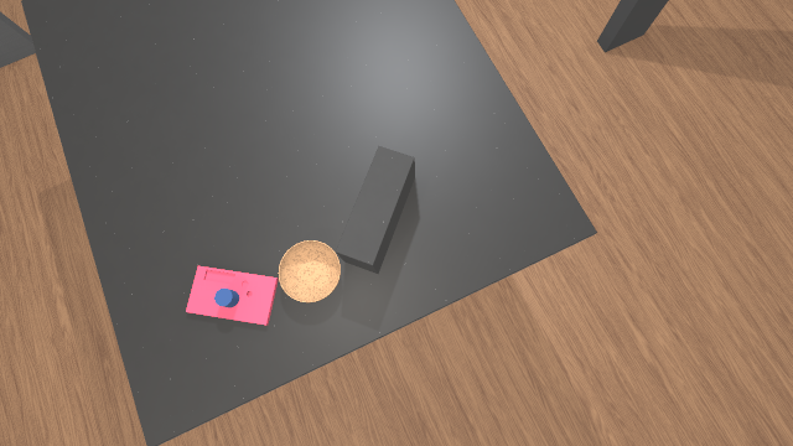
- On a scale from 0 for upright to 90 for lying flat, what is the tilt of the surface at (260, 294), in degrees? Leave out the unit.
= 90
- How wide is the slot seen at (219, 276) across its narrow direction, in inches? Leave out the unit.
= 1.0
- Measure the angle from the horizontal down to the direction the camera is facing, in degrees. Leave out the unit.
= 75
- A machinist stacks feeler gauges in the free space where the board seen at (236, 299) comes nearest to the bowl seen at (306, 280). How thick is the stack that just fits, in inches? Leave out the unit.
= 0.9
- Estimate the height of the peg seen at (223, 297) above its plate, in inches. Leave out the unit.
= 1.6
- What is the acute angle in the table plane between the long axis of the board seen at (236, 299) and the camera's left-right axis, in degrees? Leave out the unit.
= 9
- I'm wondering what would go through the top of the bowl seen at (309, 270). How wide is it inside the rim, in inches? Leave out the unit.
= 5.5
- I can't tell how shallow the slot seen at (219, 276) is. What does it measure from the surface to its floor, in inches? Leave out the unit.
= 0.3
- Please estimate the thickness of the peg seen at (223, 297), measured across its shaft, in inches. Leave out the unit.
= 1.6
